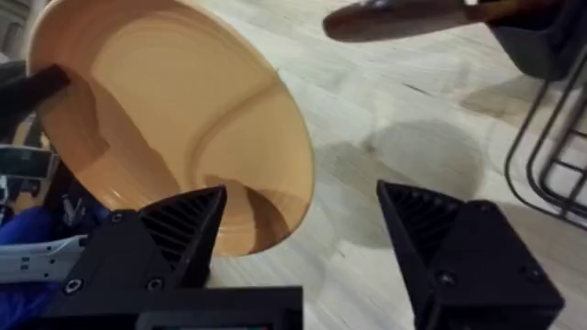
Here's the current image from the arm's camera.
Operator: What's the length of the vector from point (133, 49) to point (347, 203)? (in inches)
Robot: It comes to 11.7in.
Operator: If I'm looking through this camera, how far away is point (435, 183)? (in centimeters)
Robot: It's roughly 35.3cm from the lens.
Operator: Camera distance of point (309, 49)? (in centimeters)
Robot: I'd estimate 48.3cm.
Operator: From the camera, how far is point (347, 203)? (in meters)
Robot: 0.412m, roughly.
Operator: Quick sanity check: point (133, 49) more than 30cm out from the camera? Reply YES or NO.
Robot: NO.
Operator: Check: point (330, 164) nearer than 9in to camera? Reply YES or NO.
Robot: NO.
